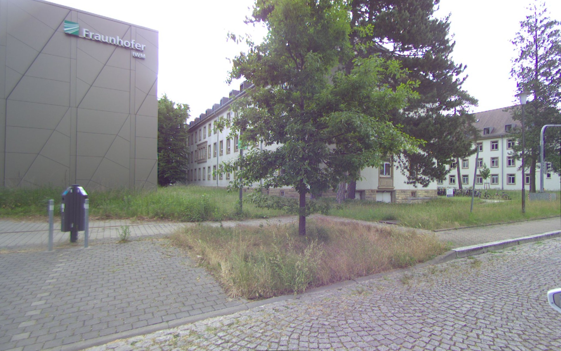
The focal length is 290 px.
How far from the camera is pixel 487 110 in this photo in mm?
69541

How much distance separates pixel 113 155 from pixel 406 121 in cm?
1607

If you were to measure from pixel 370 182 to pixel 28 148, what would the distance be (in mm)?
24052

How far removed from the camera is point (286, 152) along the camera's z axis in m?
6.13

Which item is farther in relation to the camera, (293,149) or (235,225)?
(235,225)

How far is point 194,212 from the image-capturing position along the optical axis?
1133cm

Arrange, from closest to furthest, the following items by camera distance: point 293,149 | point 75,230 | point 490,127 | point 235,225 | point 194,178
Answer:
1. point 293,149
2. point 75,230
3. point 235,225
4. point 194,178
5. point 490,127

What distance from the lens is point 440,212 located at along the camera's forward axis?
34.9 feet

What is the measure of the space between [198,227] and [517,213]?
1321 cm

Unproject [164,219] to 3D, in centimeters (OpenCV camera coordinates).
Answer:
(-450, 151, 1091)

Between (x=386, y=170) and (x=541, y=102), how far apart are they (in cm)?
2414

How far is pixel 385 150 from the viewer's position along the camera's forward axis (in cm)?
808

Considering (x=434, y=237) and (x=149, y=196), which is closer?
(x=434, y=237)

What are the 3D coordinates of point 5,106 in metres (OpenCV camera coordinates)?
(-13.17, -3.23, 13.65)

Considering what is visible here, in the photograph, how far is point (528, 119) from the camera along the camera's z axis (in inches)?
1445

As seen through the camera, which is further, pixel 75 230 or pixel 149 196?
pixel 149 196

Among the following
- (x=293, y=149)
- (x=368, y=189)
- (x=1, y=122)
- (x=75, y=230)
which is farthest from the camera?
(x=368, y=189)

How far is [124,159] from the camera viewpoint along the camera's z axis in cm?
1622

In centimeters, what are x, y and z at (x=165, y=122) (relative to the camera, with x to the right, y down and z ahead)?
(-1891, -851, 4661)

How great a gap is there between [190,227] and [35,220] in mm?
5862

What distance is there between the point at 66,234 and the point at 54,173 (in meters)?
8.88

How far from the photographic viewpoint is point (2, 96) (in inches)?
535

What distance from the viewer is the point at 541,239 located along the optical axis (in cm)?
832
